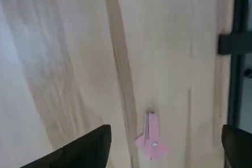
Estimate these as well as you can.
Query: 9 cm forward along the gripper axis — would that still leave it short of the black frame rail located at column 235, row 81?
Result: yes
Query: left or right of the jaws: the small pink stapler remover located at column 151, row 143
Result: left
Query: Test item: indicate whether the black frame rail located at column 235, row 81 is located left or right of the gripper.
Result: right
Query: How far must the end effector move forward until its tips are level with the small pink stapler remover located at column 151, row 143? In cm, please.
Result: 11.2 cm
